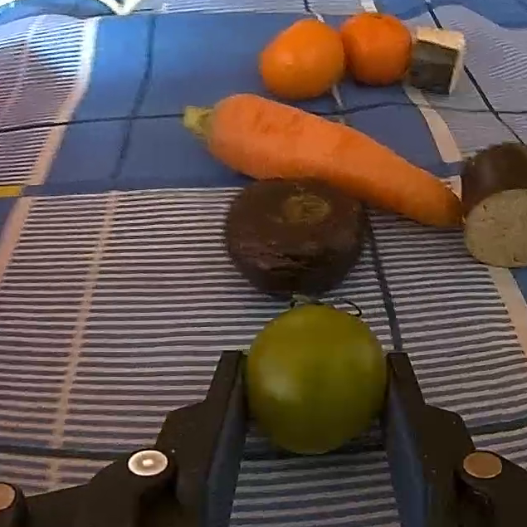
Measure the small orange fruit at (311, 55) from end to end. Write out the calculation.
Physical size ≈ 4.0 cm
Opposite edges: (264, 83), (340, 40)
Apparent size = sqrt((340 - 264)^2 + (83 - 40)^2) = 87 px
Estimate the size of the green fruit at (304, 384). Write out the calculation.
Physical size ≈ 3.2 cm
Opposite edges: (257, 420), (372, 333)
Apparent size = sqrt((372 - 257)^2 + (420 - 333)^2) = 144 px
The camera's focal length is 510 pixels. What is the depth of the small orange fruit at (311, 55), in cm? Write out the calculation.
Distance = focal length * physical size / apparent size = 510 * 4.0 / 87 = 23.4 cm
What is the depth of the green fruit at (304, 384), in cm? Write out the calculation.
Distance = focal length * physical size / apparent size = 510 * 3.2 / 144 = 11.3 cm
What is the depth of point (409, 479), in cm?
8.0
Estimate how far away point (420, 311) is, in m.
0.148
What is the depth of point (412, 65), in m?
0.234
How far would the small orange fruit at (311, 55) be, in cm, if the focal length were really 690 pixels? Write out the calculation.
Distance = focal length * physical size / apparent size = 690 * 4.0 / 87 = 31.7 cm
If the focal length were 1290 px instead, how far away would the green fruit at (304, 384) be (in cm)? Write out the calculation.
Distance = focal length * physical size / apparent size = 1290 * 3.2 / 144 = 28.7 cm
